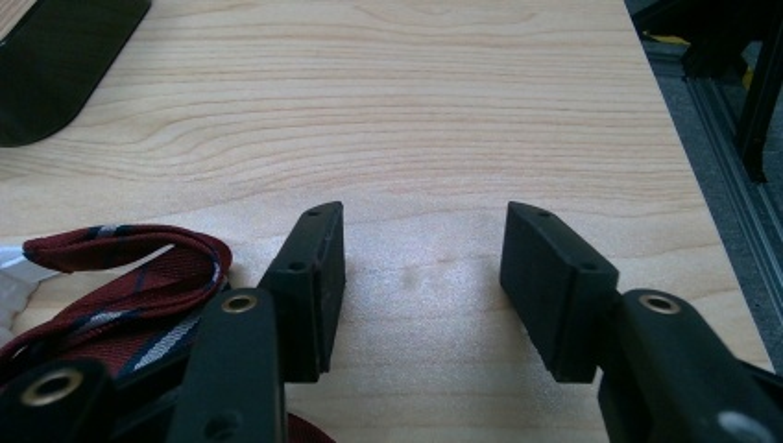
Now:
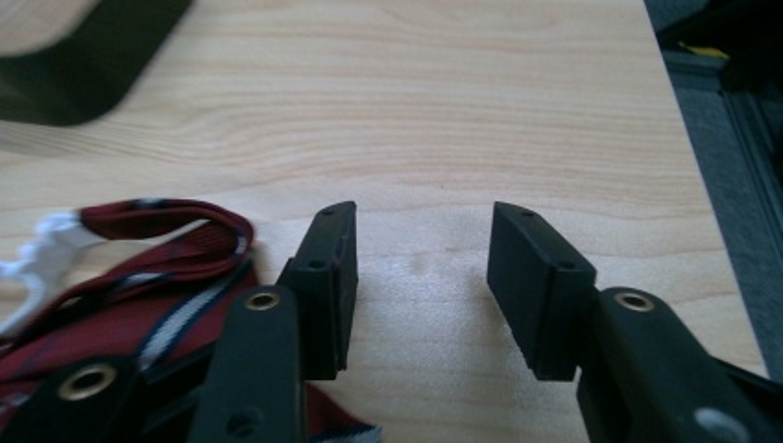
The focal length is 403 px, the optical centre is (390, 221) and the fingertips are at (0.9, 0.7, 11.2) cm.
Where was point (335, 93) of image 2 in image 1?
[309, 97]
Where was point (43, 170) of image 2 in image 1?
out of view
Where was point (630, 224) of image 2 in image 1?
[626, 222]
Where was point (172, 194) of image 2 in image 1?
[137, 217]
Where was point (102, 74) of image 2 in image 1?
[51, 87]
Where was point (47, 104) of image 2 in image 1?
out of view
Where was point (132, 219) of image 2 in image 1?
[90, 249]
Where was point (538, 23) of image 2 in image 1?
[515, 16]
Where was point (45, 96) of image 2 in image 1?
out of view
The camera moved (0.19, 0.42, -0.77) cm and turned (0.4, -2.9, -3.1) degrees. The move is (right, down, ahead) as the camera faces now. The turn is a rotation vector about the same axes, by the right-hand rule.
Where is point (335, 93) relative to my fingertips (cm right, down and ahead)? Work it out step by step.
Match in image 1: (309, 97)
Lens distortion: small
With the camera's turn undone = (309, 97) rotated by (-0.4, 2.9, 3.1) degrees = (337, 97)
Parallax in y = 97 - 93 = 4 px, too small to triangulate
Estimated depth ~ 15.4 cm
Right of the camera = (x - centre x) * depth / focal length = (335 - 390) * 15.4 / 403 = -2.1 cm
Down from the camera = (y - centre y) * depth / focal length = (93 - 221) * 15.4 / 403 = -4.9 cm
From the fingertips = (right, down, depth) - fingertips = (-2.1, -4.9, 15.4) - (0.9, 0.7, 11.2) = (-3.0, -5.6, 4.2) cm
Between the fingers? no
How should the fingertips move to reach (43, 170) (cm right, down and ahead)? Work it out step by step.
Match in image 1: out of view, so can't triangulate
Estimated depth ~ 13.7 cm
Right of the camera = (x - centre x) * depth / focal length = (43 - 390) * 13.7 / 403 = -11.8 cm
Down from the camera = (y - centre y) * depth / focal length = (170 - 221) * 13.7 / 403 = -1.7 cm
From the fingertips = (right, down, depth) - fingertips = (-11.8, -1.7, 13.7) - (0.9, 0.7, 11.2) = (-12.7, -2.4, 2.5) cm
Between the fingers? no
